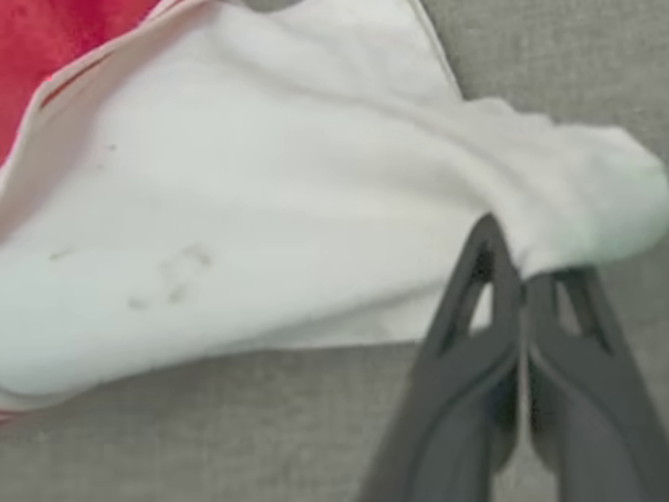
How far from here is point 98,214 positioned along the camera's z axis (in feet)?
0.60

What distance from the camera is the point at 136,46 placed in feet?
0.68

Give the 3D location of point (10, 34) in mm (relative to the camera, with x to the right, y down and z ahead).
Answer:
(-95, -65, 257)

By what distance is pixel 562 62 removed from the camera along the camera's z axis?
16.0 cm

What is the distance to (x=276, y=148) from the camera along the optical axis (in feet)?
0.54

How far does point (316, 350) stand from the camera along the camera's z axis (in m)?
0.17

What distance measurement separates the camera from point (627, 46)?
0.15 meters

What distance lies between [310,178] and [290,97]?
2.2cm

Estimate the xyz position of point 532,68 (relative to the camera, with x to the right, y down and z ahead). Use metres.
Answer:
(0.042, -0.039, 0.163)

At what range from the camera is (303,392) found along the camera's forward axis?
6.41 inches

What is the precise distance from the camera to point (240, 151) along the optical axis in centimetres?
16.9

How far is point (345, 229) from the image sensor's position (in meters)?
0.14

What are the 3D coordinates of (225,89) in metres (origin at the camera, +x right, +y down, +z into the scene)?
(-0.023, -0.036, 0.181)
